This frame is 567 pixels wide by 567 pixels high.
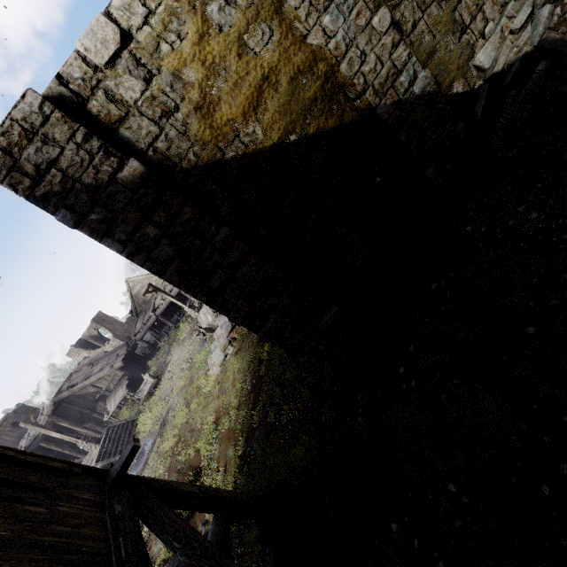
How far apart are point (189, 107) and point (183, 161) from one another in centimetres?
82

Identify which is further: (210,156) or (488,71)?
(488,71)

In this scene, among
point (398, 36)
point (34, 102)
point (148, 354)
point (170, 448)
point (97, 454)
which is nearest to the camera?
point (34, 102)

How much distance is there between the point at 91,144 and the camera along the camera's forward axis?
4020mm

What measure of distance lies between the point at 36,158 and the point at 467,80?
8.21 meters

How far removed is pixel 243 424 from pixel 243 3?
37.3 feet

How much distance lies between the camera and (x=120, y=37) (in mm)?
4070

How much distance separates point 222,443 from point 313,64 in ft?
40.3

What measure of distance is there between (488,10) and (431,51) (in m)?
1.83

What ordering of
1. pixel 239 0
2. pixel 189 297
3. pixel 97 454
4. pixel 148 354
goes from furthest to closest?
pixel 148 354, pixel 189 297, pixel 97 454, pixel 239 0

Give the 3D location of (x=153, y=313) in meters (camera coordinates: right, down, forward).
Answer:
(-12.78, 2.92, 27.92)

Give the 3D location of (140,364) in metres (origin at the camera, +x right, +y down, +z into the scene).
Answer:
(-15.27, 8.65, 30.27)

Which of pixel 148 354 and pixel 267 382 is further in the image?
pixel 148 354

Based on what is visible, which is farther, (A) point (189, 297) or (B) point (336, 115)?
(A) point (189, 297)

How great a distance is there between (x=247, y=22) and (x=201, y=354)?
15973mm

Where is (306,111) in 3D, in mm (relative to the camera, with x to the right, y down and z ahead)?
(408, -3110, 5117)

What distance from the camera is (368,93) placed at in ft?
16.9

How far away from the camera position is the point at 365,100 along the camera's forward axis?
16.9ft

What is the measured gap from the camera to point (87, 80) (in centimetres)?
407

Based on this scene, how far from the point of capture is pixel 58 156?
3932 mm

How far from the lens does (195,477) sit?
11.6 m

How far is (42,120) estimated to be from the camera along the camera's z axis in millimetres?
3797

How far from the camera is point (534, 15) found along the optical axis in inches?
213
